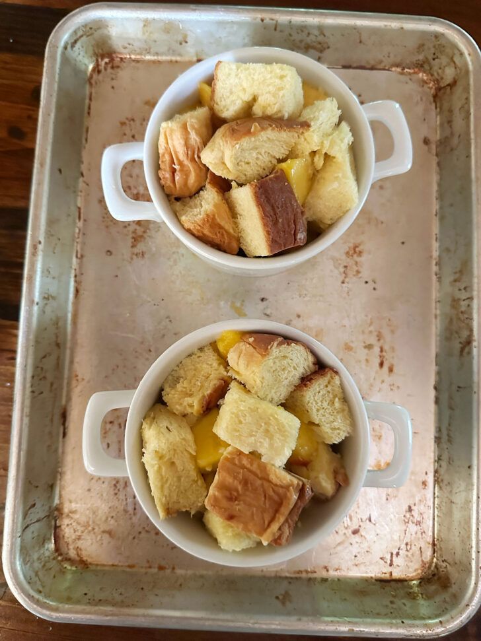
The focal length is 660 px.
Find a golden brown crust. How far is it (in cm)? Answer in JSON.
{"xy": [252, 494], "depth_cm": 28.8}
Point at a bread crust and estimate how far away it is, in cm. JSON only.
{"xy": [247, 141], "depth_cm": 29.8}
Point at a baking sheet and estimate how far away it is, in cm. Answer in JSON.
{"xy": [302, 299], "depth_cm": 37.1}
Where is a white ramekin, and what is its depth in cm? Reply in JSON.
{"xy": [312, 514], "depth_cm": 31.5}
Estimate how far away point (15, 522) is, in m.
0.34
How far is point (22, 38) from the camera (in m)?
0.38
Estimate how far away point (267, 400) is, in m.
0.31
